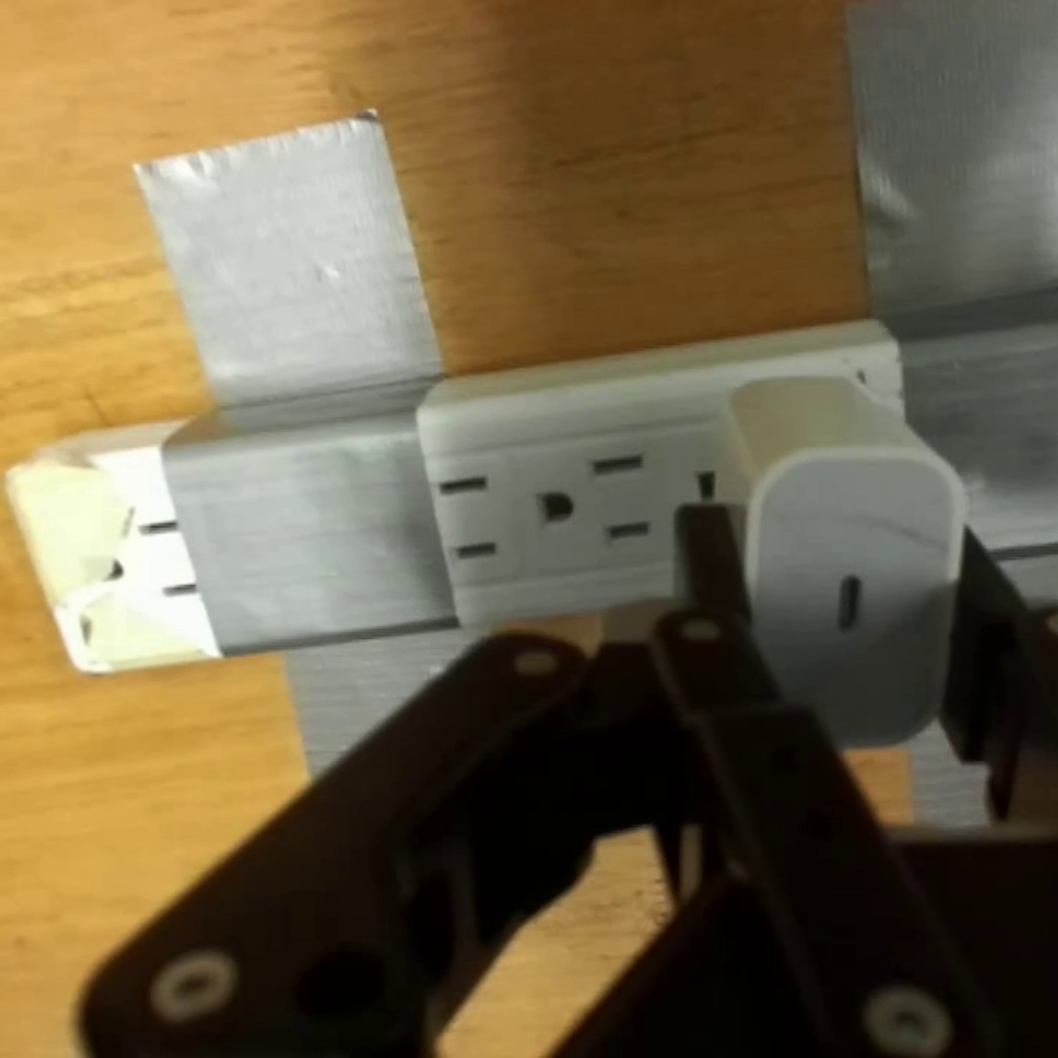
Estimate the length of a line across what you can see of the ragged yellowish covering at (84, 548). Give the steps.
True span: about 4.2 cm
Endpoints: (37, 461), (147, 665)
Span in the image = sqrt((147 - 37)^2 + (665 - 461)^2) = 232 px
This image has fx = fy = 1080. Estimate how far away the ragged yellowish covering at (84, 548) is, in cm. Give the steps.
Depth = focal length * true span / span in the image = 1080 * 4.2 / 232 = 19.6 cm
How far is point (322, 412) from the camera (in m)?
0.201
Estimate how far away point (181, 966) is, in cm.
7.8
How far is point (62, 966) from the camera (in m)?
0.260
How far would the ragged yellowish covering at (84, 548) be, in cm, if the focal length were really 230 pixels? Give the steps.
Depth = focal length * true span / span in the image = 230 * 4.2 / 232 = 4.2 cm
